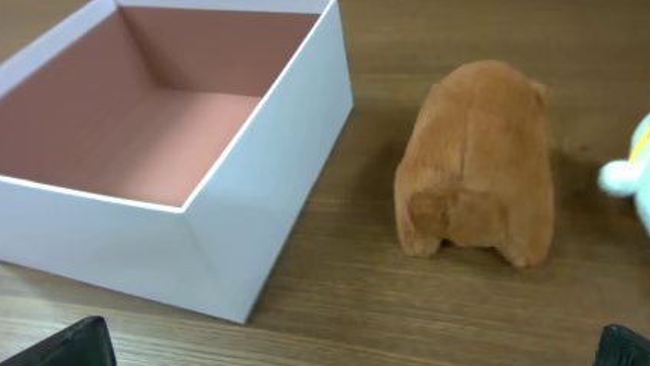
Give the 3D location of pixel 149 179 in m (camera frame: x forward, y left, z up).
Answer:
(0.362, 0.124, 0.003)

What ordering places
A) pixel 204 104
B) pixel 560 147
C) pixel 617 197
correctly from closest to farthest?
pixel 617 197, pixel 560 147, pixel 204 104

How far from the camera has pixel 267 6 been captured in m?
0.351

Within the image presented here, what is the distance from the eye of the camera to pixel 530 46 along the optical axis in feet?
1.329

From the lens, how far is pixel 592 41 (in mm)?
396

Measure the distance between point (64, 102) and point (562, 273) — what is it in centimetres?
33.9

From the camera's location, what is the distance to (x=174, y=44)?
400 millimetres

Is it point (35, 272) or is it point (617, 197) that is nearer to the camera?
point (617, 197)

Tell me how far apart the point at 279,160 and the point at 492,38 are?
0.842ft

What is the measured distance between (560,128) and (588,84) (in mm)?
59

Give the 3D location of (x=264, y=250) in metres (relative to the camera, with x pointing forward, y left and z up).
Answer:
(0.274, 0.032, -0.037)

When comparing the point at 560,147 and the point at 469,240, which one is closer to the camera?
the point at 469,240

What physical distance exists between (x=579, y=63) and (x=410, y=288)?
24.8cm

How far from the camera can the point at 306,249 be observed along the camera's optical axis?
297 mm

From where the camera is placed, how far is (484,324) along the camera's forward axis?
0.802 feet

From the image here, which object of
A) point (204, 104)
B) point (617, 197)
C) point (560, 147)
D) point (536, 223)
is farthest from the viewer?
point (204, 104)

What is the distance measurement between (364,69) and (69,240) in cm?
25.9

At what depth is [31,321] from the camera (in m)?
0.294

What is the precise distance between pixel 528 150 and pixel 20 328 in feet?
0.959

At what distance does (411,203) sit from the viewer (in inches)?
9.66

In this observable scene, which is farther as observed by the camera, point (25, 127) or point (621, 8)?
point (621, 8)

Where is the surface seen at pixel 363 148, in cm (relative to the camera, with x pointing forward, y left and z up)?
(35.0, -2.8, 2.5)

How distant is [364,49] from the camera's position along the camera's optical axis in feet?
1.455
